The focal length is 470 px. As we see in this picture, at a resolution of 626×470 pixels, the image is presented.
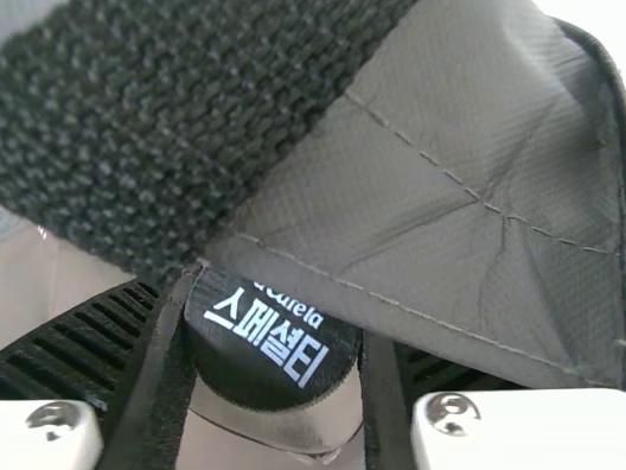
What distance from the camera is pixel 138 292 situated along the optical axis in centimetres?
10.3

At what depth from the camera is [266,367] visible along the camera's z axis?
9.3cm

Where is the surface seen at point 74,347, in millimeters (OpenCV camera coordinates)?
(-43, 20, 83)

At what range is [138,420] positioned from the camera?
69 mm

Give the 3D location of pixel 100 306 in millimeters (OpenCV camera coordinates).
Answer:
(-44, 15, 95)

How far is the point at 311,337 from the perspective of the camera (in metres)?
0.093

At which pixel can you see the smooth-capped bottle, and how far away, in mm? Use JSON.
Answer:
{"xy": [272, 357], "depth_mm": 93}

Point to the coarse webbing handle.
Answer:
[172,102]

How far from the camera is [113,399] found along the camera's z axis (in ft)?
0.238

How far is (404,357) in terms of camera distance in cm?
8.1

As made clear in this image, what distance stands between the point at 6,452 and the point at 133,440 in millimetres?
15

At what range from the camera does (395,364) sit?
0.261ft

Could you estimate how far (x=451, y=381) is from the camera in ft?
0.253

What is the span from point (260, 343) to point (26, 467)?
0.045 metres
